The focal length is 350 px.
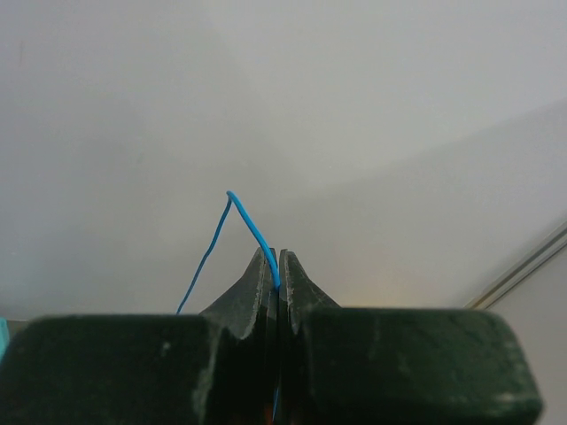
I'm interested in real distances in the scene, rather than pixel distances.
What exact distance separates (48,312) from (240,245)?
357mm

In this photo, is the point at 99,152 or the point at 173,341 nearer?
the point at 173,341

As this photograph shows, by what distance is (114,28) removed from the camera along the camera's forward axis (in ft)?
1.113

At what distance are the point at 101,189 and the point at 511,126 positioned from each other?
591 millimetres

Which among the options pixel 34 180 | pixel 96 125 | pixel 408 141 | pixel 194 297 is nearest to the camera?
pixel 96 125

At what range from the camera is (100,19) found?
333mm

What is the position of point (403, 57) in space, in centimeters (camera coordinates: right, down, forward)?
(14.3, -18.8, 41.5)

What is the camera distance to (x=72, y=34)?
0.336 metres

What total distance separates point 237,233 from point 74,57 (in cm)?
31.2

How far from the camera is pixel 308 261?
63.4 centimetres

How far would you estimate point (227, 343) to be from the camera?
40 millimetres

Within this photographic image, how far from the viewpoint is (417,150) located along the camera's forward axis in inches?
20.14

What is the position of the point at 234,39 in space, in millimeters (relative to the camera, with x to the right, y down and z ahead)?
(-53, -186, 367)

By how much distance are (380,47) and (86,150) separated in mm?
369

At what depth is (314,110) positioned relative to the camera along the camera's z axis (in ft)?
1.440

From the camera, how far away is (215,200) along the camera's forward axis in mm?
504

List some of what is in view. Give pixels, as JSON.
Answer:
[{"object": "blue cable", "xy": [246, 218]}]

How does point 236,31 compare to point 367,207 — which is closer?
point 236,31
